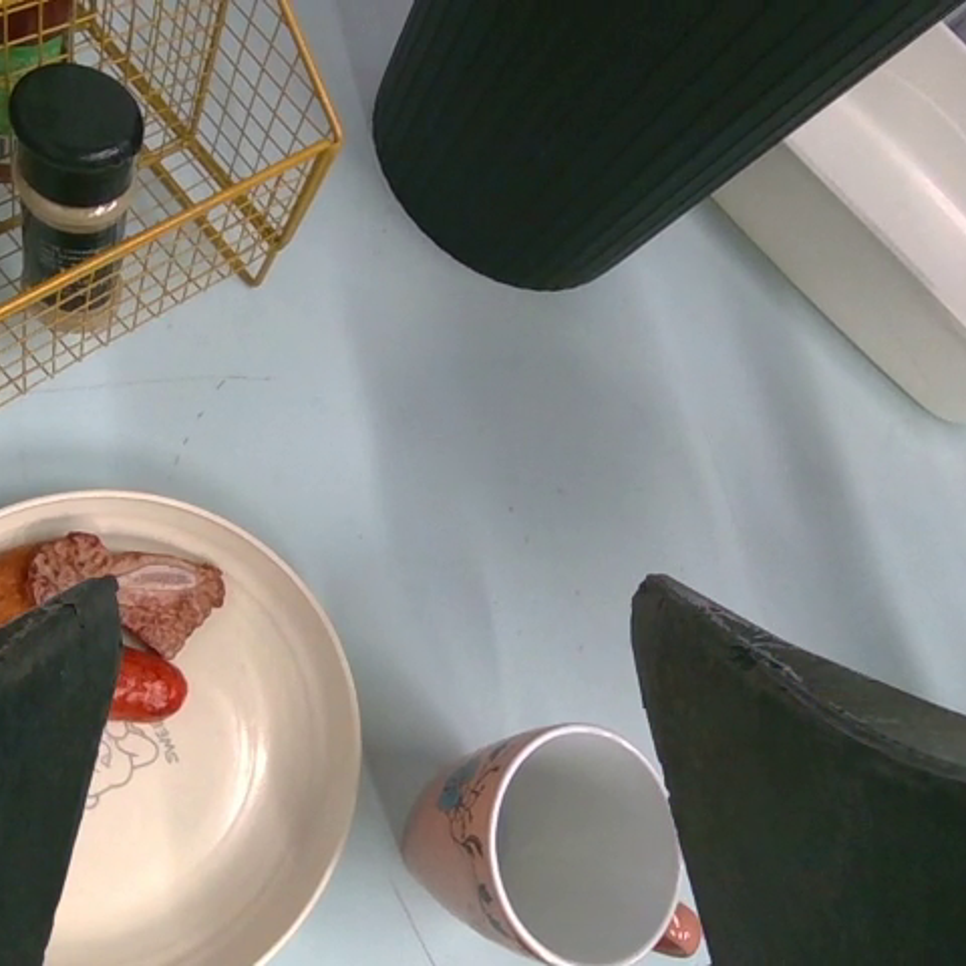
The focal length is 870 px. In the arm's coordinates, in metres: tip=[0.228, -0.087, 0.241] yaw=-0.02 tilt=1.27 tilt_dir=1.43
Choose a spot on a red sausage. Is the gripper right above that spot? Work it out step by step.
Red sausage: pixel (149, 695)
Spot straight below the gripper: (168, 726)
Offset right in the picture: about -0.011 m
Offset up in the picture: about 0.009 m
Picture right, in the arm's axes = (cos(yaw), sin(yaw)) = (cos(-0.02), sin(-0.02)) = (1.000, -0.020)
Picture up, in the arm's axes = (-sin(yaw), cos(yaw)) = (0.020, 1.000)
Move = offset right * picture right + offset up * picture up = -0.011 * (1.000, -0.020) + 0.009 * (0.020, 1.000) = (-0.011, 0.009) m
Goal = tip + move = (0.228, -0.087) + (-0.011, 0.009) = (0.217, -0.078) m
Length of the move = sqrt((-0.011)^2 + 0.009^2) = 0.014 m
Lined up (within 0.02 m)? 0.014 < 0.02, so yes
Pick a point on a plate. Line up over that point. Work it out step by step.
Plate: pixel (220, 793)
Spot straight below the gripper: (168, 726)
Offset right in the picture: about 0.024 m
Offset up in the picture: about -0.026 m
Picture right, in the arm's axes = (cos(yaw), sin(yaw)) = (cos(-0.02), sin(-0.02)) = (1.000, -0.020)
Picture up, in the arm's axes = (-sin(yaw), cos(yaw)) = (0.020, 1.000)
Move = offset right * picture right + offset up * picture up = 0.024 * (1.000, -0.020) + (-0.026) * (0.020, 1.000) = (0.023, -0.026) m
Goal = tip + move = (0.228, -0.087) + (0.023, -0.026) = (0.251, -0.113) m
Length of the move = sqrt(0.023^2 + (-0.026)^2) = 0.035 m
Lined up before the move (within 0.02 m)? 0.035 >= 0.02, so no
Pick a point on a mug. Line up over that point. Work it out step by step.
Mug: pixel (540, 846)
Spot straight below the gripper: (168, 726)
Offset right in the picture: about 0.155 m
Offset up in the picture: about -0.047 m
Picture right, in the arm's axes = (cos(yaw), sin(yaw)) = (cos(-0.02), sin(-0.02)) = (1.000, -0.020)
Picture up, in the arm's axes = (-sin(yaw), cos(yaw)) = (0.020, 1.000)
Move = offset right * picture right + offset up * picture up = 0.155 * (1.000, -0.020) + (-0.047) * (0.020, 1.000) = (0.154, -0.050) m
Goal = tip + move = (0.228, -0.087) + (0.154, -0.050) = (0.382, -0.137) m
Length of the move = sqrt(0.154^2 + (-0.050)^2) = 0.162 m
Lined up before the move (within 0.02 m)? 0.162 >= 0.02, so no
